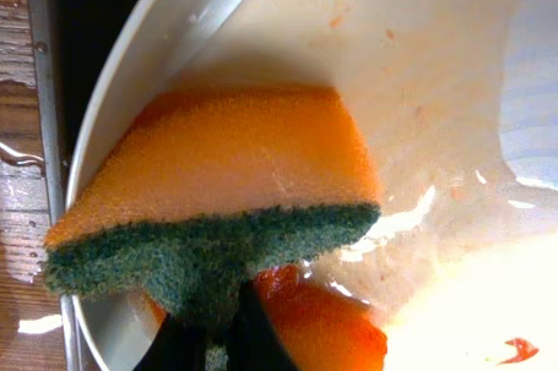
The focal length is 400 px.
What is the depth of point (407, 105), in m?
0.079
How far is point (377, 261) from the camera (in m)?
0.100
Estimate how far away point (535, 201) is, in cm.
9.0
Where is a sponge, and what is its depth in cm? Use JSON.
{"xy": [229, 192], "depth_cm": 6.5}
